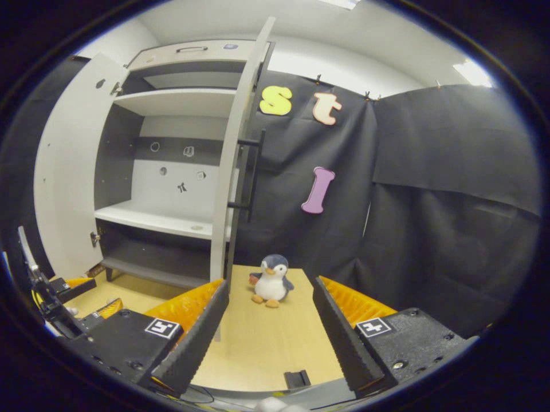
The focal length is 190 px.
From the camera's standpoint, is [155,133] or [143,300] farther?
[155,133]

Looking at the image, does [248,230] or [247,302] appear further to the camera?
[248,230]

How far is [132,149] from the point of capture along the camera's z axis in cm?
53.6

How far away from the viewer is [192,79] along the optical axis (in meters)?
0.502

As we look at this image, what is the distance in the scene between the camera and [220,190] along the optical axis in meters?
0.213

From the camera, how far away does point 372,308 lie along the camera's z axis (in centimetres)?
8.4

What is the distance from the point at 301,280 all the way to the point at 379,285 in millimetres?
505

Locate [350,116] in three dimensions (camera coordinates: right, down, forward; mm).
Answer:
(495, -658, 978)

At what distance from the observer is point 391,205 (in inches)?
35.46

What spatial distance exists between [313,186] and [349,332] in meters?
0.961

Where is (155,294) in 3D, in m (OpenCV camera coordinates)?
(-0.466, 0.395, 0.522)

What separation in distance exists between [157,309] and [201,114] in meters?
0.714

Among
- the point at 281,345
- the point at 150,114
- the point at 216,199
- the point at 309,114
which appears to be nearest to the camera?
the point at 216,199

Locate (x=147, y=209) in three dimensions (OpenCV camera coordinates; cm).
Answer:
(-46.7, 1.1, 55.2)

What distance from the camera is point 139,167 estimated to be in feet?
1.885

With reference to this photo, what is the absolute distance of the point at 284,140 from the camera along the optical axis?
36.65 inches

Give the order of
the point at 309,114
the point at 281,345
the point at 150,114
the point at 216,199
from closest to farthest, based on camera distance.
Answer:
the point at 216,199, the point at 281,345, the point at 150,114, the point at 309,114

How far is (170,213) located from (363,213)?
1.042 metres

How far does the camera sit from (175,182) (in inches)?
24.10

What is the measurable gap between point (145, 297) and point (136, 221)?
37.0 cm

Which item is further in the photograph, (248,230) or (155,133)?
(248,230)

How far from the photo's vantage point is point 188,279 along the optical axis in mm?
534

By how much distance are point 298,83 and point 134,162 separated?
1059 millimetres
